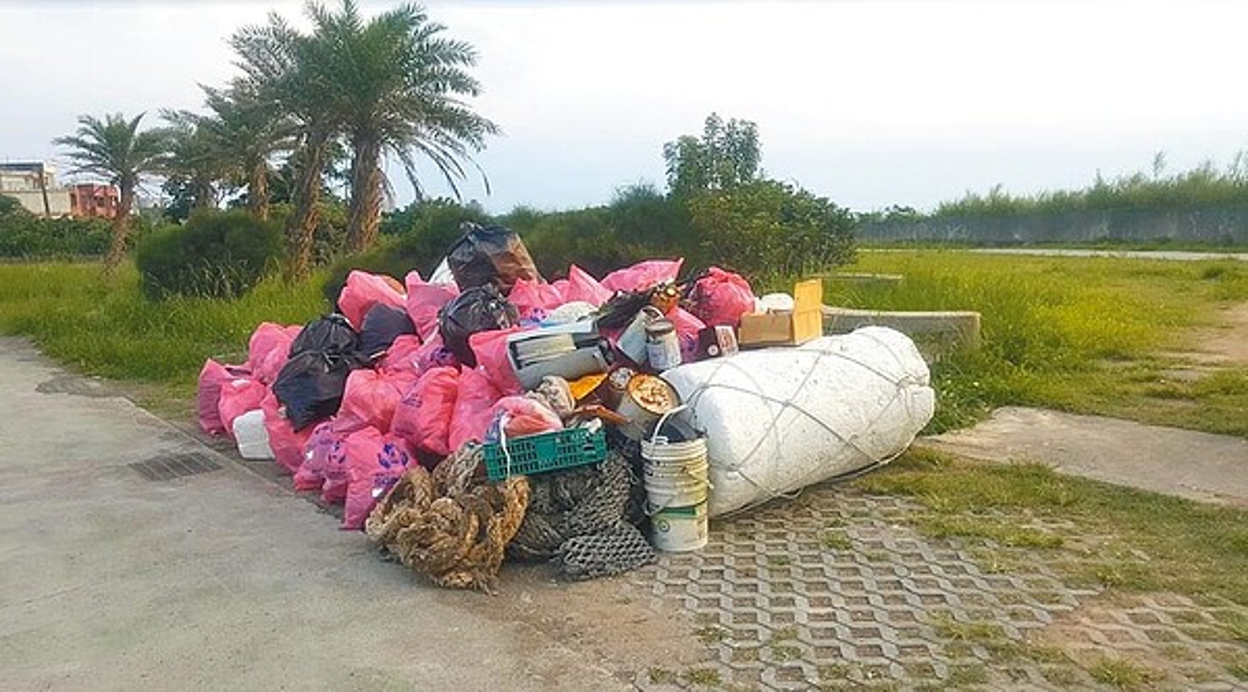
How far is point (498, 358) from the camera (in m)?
4.586
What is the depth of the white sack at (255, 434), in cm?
566.4
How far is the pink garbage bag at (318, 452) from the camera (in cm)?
489.5
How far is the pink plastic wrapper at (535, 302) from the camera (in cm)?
581.6
